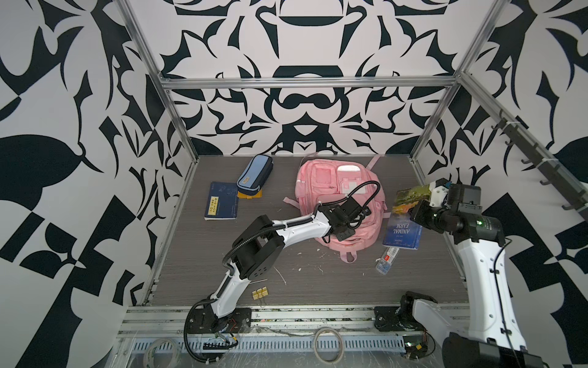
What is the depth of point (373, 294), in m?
0.814
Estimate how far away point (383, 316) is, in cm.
75.4
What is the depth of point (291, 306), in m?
0.790
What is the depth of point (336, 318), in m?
0.770
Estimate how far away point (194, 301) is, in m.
0.700
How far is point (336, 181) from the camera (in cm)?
106.2
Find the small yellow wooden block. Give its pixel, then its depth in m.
(257, 294), 0.788 m
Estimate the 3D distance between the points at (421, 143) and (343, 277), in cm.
80.3
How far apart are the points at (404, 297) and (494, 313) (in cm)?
32.0
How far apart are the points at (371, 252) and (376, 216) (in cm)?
14.0
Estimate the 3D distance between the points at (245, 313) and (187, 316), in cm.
17.6
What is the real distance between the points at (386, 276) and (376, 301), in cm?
9.8
